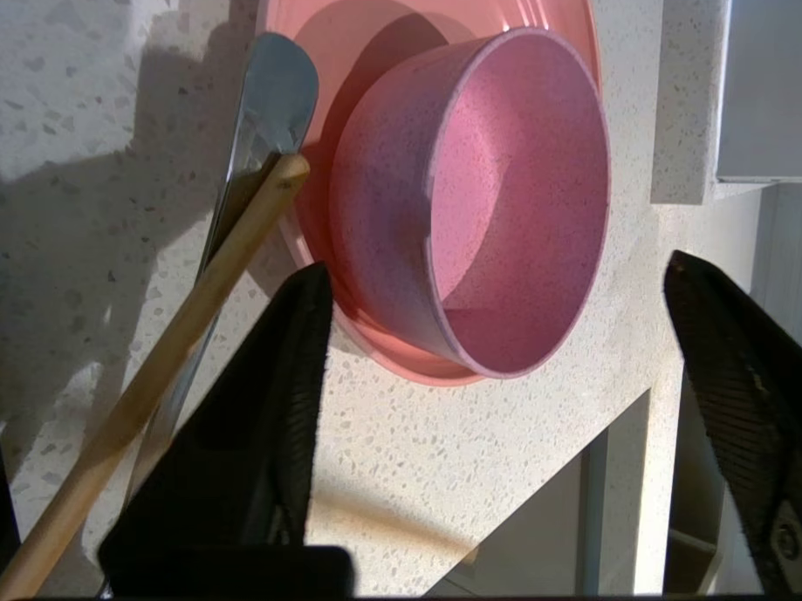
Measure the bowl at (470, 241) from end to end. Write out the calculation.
True size ≈ 9.2 cm
Edges: (470, 41), (470, 370)
Apparent size = 370 − 41 = 329 px
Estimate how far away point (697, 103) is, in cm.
39.9
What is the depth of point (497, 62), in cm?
19.2
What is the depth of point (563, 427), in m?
0.363
